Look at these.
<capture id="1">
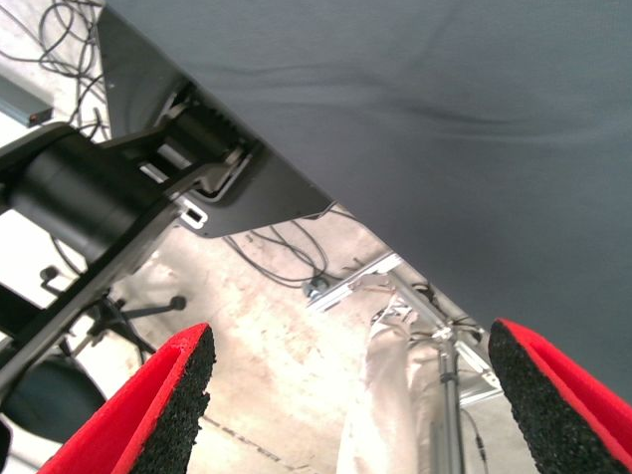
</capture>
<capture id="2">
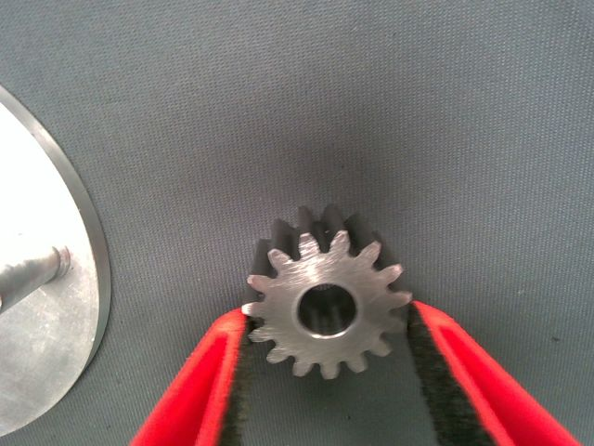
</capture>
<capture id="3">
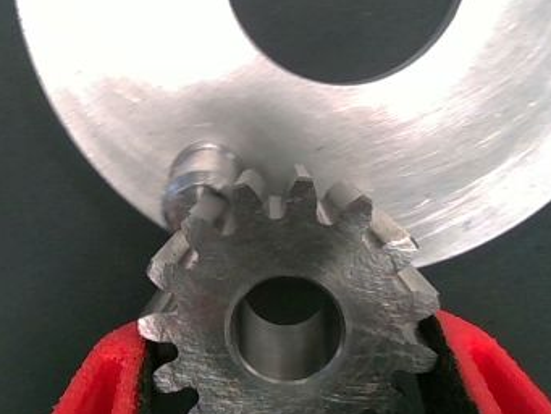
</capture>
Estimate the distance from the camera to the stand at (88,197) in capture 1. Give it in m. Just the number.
0.433
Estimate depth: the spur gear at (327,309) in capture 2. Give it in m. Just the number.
0.094
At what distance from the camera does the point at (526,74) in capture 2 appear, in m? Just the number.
0.094
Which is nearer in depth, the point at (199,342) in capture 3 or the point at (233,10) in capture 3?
point at (199,342) in capture 3
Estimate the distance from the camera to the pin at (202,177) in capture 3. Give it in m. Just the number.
0.106
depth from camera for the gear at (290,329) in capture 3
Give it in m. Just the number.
0.104
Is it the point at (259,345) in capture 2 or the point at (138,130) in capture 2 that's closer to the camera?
point at (138,130) in capture 2
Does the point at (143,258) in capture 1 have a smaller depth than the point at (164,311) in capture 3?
No.
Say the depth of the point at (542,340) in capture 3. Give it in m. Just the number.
0.154
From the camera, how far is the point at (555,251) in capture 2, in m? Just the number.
0.110
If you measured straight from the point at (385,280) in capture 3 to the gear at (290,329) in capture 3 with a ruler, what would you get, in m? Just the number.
0.026
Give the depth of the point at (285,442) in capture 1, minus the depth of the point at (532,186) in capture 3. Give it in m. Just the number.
2.085
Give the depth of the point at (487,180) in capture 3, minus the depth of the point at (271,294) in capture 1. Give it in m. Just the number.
-1.444
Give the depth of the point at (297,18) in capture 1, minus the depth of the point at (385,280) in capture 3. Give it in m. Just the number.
0.085
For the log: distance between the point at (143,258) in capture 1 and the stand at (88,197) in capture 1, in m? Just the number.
0.105
